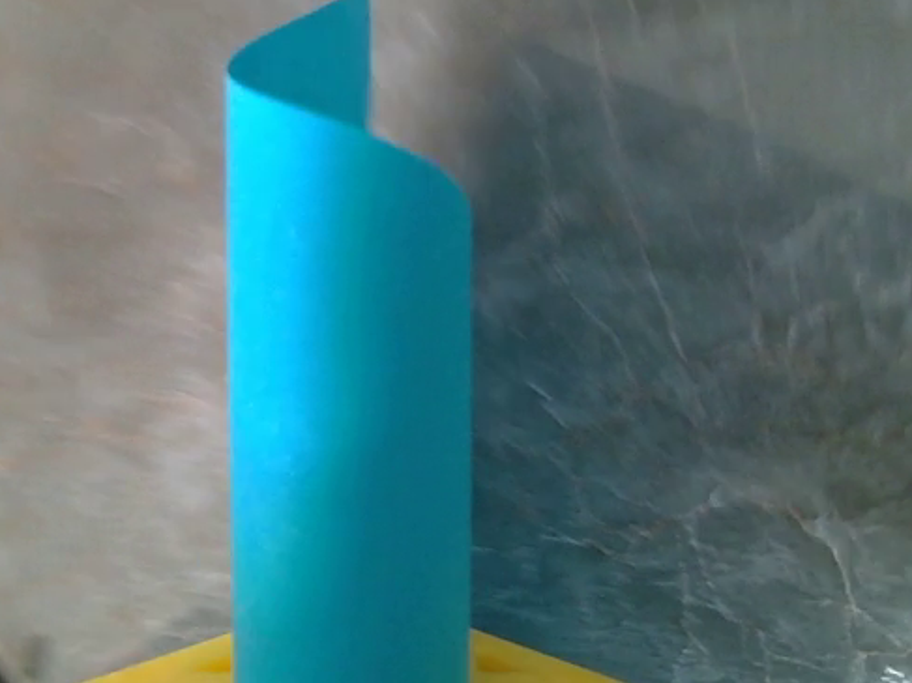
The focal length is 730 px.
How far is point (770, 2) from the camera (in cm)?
11.0
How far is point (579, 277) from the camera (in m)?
0.139
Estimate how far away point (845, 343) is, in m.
0.108
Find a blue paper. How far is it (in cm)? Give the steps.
Pixel: (347, 229)
Edge pixels: (231, 415), (469, 412)
Size in the image = sqrt((469 - 231)**2 + (415 - 412)**2) = 238 px
True size ~ 1.8 cm
Distance = focal length * true size / size in the image = 730 * 1.8 / 238 = 5.5 cm
